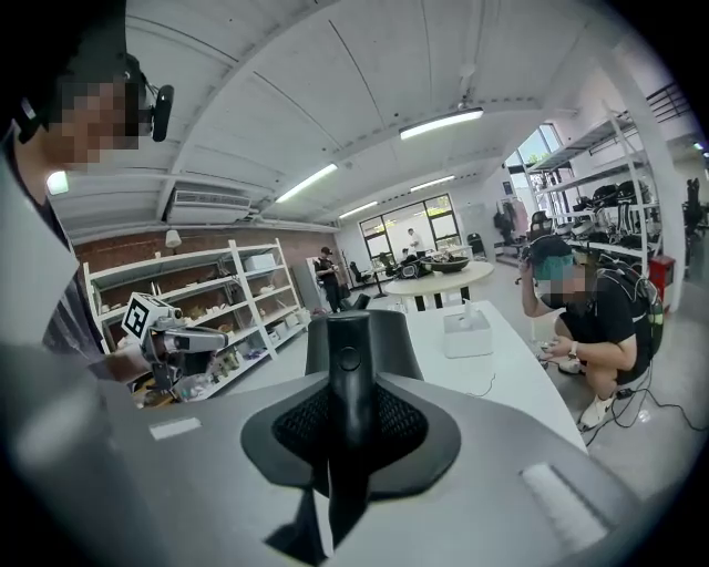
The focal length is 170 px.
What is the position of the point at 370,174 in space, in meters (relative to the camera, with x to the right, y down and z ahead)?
(0.345, -2.534, 3.260)

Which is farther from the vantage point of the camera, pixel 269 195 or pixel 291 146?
pixel 269 195

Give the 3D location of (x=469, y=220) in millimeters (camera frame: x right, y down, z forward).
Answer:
(3539, -2125, 4400)

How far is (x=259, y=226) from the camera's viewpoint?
10.652 feet

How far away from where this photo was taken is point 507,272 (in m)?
2.94

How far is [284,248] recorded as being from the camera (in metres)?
4.06

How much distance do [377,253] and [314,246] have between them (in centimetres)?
208.7

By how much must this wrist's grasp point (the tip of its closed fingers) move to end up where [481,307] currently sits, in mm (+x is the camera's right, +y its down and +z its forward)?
(501, 17, 458)

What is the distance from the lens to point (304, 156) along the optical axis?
2115mm

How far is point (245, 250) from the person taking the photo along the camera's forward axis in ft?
8.18

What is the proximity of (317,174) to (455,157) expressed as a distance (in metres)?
3.36

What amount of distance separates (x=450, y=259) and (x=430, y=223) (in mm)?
4213

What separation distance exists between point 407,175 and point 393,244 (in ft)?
7.38

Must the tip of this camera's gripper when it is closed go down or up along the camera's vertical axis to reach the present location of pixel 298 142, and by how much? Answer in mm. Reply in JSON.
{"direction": "up", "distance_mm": 2043}

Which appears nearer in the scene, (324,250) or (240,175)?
(240,175)

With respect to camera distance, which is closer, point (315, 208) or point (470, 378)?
point (470, 378)

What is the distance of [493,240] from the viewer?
423.7 cm

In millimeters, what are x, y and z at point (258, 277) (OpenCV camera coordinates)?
(-1998, -249, 3202)

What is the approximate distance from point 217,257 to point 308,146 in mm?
2186

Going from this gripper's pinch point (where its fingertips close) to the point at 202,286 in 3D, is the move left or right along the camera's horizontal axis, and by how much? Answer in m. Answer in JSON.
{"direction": "left", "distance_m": 1.989}

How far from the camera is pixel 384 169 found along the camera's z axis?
10.501ft

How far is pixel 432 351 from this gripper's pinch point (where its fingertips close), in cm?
42.6

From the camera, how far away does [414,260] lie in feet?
5.12

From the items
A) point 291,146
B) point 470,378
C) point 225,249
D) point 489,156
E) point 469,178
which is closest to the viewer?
point 470,378

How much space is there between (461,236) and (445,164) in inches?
91.73

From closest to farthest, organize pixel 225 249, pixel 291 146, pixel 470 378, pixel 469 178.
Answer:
pixel 470 378
pixel 291 146
pixel 225 249
pixel 469 178

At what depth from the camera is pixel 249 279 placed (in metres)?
3.00
